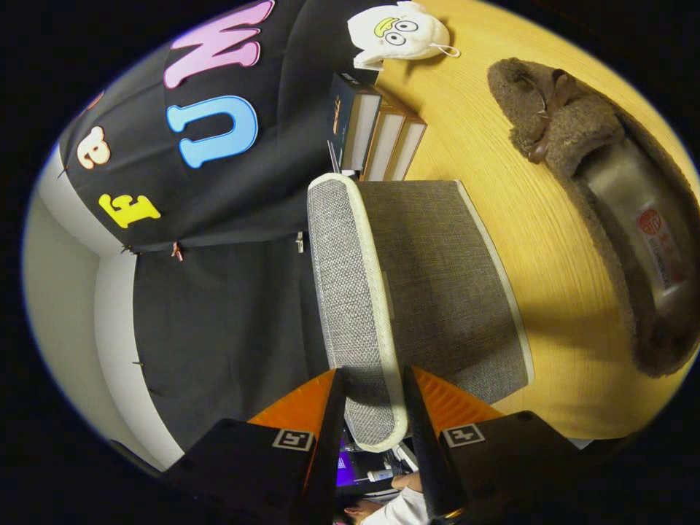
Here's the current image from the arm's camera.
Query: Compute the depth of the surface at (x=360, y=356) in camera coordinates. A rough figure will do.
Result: approx. 134mm
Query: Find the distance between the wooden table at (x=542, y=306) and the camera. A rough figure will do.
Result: approx. 162mm
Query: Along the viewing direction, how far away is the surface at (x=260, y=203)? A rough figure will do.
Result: approx. 989mm
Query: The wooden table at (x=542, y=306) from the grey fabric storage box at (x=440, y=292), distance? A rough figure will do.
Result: approx. 103mm
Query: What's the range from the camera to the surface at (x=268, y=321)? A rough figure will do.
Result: approx. 1017mm
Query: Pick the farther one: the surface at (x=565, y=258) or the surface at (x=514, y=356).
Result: the surface at (x=514, y=356)
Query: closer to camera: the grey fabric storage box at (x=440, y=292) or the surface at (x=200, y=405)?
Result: the grey fabric storage box at (x=440, y=292)
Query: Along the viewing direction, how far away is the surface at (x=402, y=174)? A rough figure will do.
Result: approx. 401mm
